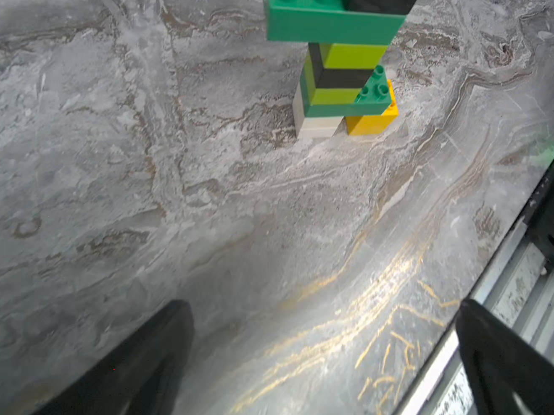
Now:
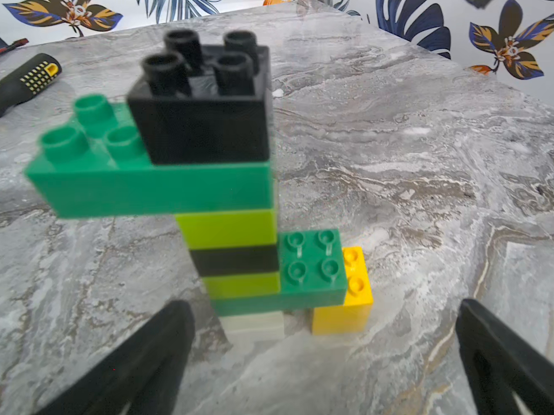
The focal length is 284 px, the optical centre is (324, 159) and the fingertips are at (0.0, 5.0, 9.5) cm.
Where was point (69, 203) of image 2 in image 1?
[284, 30]
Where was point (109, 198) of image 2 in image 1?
[308, 29]
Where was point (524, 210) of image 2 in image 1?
[490, 63]
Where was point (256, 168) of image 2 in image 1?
[397, 21]
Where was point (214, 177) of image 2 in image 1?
[370, 25]
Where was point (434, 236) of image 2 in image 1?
[427, 77]
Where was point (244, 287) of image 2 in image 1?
[334, 98]
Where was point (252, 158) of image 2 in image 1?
[399, 14]
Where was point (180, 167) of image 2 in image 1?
[358, 13]
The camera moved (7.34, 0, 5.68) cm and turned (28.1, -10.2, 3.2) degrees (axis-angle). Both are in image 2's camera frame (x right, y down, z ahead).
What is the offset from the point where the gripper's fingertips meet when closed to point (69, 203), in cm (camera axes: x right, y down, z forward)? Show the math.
Same point in image 1: (284, 30)
Lens distortion: small
With the camera's turn undone = (284, 30) rotated by (-28.1, 10.2, -3.2) degrees = (334, 179)
Shift in x = 334 - 69 = 265 px
Pixels from centre = 334 - 324 = 10 px
Depth = (focal length * move right - pixels from centre * move ahead) / shift = (284 * 7.34 - 10 * 5.68) / 265 = (2084.56 - 56.8) / 265 = 2027.76 / 265 = 7.7 cm
Right of the camera = (x - centre x) * depth / focal length = (69 - 324) * 7.7 / 284 = -6.9 cm
Down from the camera = (y - centre y) * depth / focal length = (203 - 159) * 7.7 / 284 = 1.2 cm
Offset = (right, down, depth) - fingertips = (-6.9, 1.2, 7.7) - (0.0, 5.0, 9.5) = (-6.9, -3.8, -1.8) cm
Between the fingers? no
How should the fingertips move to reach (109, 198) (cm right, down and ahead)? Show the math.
Same point in image 1: (308, 29)
Lens distortion: small
With the camera's turn undone = (308, 29) rotated by (-28.1, 10.2, -3.2) degrees = (356, 176)
Shift in x = 356 - 109 = 247 px
Pixels from centre = 356 - 324 = 32 px
Depth = (focal length * move right - pixels from centre * move ahead) / shift = (284 * 7.34 - 32 * 5.68) / 247 = (2084.56 - 181.76) / 247 = 1902.8 / 247 = 7.7 cm
Right of the camera = (x - centre x) * depth / focal length = (109 - 324) * 7.7 / 284 = -5.8 cm
Down from the camera = (y - centre y) * depth / focal length = (198 - 159) * 7.7 / 284 = 1.1 cm
Offset = (right, down, depth) - fingertips = (-5.8, 1.1, 7.7) - (0.0, 5.0, 9.5) = (-5.8, -3.9, -1.8) cm
Between the fingers? no
